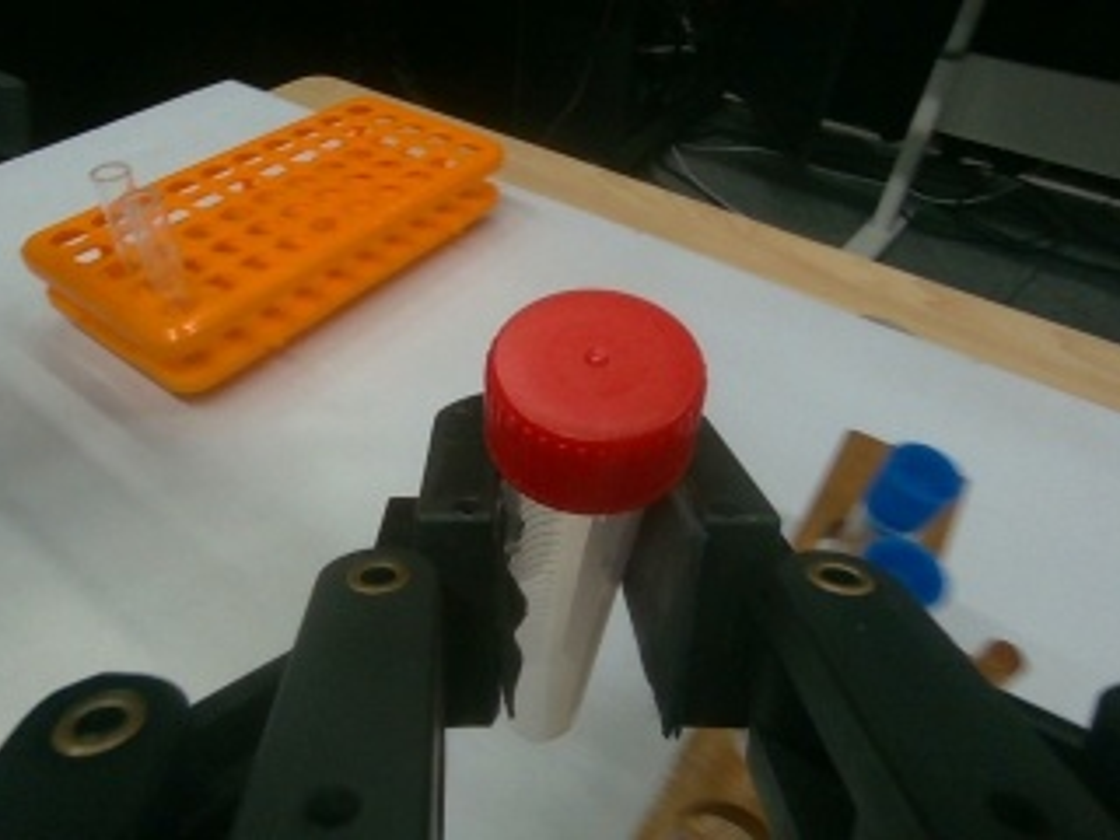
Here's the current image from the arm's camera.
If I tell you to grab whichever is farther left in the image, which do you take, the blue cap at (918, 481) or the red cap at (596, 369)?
the red cap
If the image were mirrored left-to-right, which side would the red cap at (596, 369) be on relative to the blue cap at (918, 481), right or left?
right
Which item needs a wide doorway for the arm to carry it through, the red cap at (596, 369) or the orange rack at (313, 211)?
the orange rack
